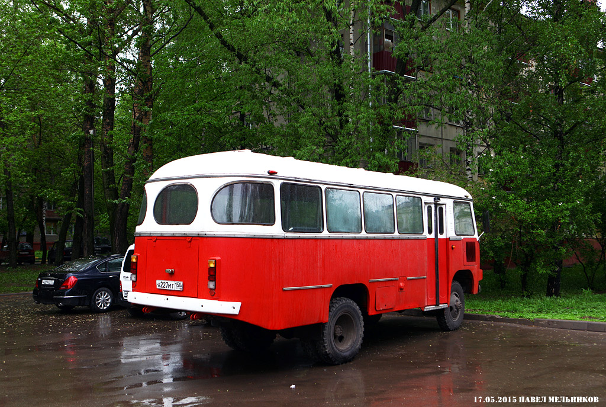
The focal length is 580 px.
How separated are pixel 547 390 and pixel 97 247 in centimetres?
4765

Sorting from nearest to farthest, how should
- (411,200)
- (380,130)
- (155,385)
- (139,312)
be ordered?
(155,385), (411,200), (139,312), (380,130)

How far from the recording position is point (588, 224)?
1734 centimetres

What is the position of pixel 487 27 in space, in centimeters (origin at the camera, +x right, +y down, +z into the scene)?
(664, -633, 2089)

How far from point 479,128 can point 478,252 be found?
7.21 metres

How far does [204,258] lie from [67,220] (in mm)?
31877

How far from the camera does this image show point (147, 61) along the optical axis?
887 inches

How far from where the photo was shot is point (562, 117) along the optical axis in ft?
57.9

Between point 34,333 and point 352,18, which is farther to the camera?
point 352,18

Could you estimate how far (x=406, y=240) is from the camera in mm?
10742

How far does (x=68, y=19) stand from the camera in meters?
22.5

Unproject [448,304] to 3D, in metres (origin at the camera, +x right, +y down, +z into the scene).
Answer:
(2.98, 2.07, 11.91)

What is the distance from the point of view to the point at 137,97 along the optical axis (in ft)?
72.5

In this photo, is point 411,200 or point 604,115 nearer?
point 411,200

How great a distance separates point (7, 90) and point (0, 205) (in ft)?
128

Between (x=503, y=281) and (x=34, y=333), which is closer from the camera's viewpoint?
(x=34, y=333)

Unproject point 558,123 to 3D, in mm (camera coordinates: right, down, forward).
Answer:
(7857, -2452, 17797)

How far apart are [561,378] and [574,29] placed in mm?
12530

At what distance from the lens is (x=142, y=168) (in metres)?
22.6

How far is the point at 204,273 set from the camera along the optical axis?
776 cm

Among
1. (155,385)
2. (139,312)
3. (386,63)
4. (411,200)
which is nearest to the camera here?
(155,385)

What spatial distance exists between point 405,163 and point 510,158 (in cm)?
1363

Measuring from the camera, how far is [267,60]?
19641 millimetres
